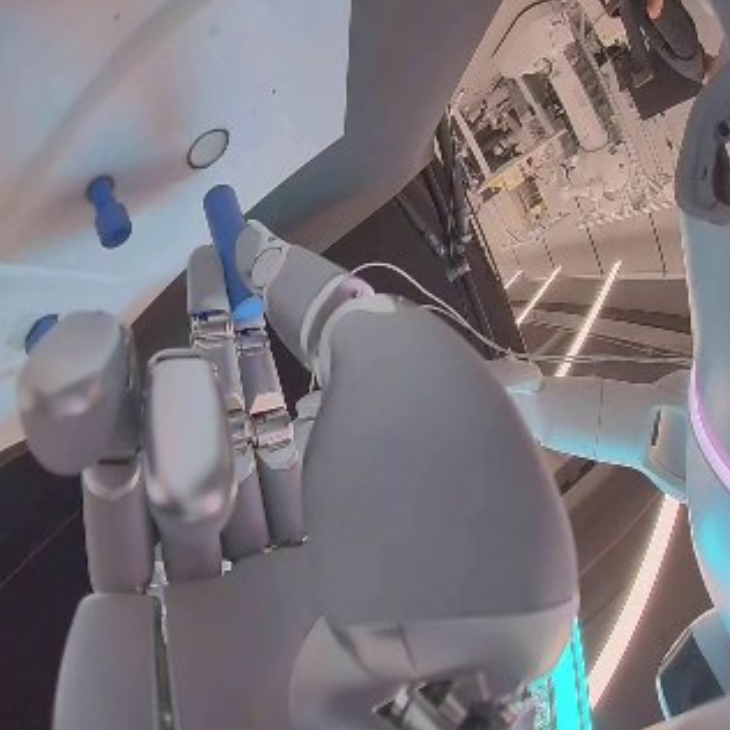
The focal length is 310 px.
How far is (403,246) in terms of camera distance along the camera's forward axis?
0.66 meters

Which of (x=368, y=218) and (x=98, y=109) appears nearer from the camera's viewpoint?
(x=98, y=109)

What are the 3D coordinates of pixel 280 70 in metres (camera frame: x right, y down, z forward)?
(-0.034, -0.106, 0.112)

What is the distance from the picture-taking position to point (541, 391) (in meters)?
0.41

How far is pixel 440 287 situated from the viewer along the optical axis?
0.68 metres

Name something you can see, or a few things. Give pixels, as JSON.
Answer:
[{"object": "board", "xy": [128, 12]}, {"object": "blue peg", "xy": [232, 257]}]

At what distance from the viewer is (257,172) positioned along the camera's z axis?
175mm

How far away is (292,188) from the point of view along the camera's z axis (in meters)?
0.24

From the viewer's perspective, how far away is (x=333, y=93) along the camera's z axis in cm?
15.9

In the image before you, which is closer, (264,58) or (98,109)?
(98,109)

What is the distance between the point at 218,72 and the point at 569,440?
0.48m

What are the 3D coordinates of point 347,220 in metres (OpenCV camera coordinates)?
(-0.027, -0.202, 0.524)

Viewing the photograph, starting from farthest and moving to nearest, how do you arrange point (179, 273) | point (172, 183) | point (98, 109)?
point (179, 273)
point (172, 183)
point (98, 109)

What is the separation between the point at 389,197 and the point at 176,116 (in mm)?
560

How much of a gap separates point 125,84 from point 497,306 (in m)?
1.47

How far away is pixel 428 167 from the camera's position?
691 mm

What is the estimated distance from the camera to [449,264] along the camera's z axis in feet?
2.21

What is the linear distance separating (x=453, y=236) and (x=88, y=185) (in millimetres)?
674
